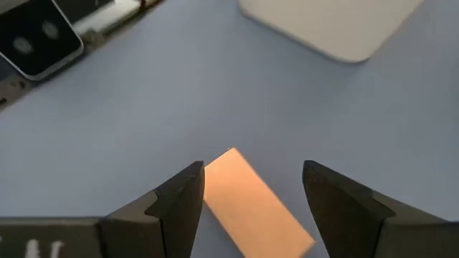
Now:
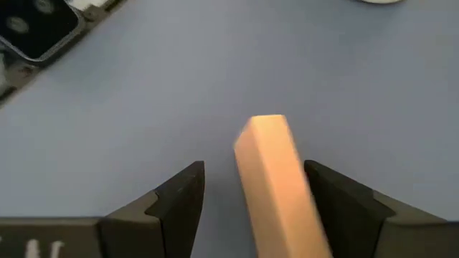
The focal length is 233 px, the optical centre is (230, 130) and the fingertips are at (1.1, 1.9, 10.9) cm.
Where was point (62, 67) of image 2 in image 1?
[58, 83]
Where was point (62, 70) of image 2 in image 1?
[58, 86]
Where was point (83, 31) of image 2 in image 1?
[82, 54]
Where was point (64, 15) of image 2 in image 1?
[67, 39]
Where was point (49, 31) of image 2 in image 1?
[51, 53]
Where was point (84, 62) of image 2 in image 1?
[80, 83]
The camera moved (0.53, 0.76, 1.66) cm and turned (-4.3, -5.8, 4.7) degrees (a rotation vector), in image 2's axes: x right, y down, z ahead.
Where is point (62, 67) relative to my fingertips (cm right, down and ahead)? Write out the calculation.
In image 1: (58, 83)
Lens distortion: small
Without the rotation = (58, 83) rotated by (4.3, 5.8, -4.7) degrees = (86, 81)
Shift in x = 86 - 62 = 24 px
Pixels from centre = 86 - 230 = -144 px
Depth = (focal length * move right - pixels from centre * move ahead) / shift = (233 * 0.53 - (-144) * 1.66) / 24 = (123.49 - (-239.04)) / 24 = 362.53 / 24 = 15.1 cm
Right of the camera ~ -11.0 cm
Down from the camera ~ -4.2 cm
Offset = (right, down, depth) - fingertips = (-11.0, -4.2, 15.1) - (1.1, 1.9, 10.9) = (-12.1, -6.1, 4.2) cm
Between the fingers? no
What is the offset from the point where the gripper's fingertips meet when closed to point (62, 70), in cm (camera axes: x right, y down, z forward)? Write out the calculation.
In image 1: (58, 86)
Lens distortion: small
Without the rotation = (58, 86) rotated by (4.3, 5.8, -4.7) degrees = (86, 84)
Shift in x = 86 - 62 = 24 px
Pixels from centre = 86 - 230 = -144 px
Depth = (focal length * move right - pixels from centre * move ahead) / shift = (233 * 0.53 - (-144) * 1.66) / 24 = (123.49 - (-239.04)) / 24 = 362.53 / 24 = 15.1 cm
Right of the camera ~ -11.1 cm
Down from the camera ~ -3.9 cm
Offset = (right, down, depth) - fingertips = (-11.1, -3.9, 15.1) - (1.1, 1.9, 10.9) = (-12.2, -5.8, 4.2) cm
Between the fingers? no
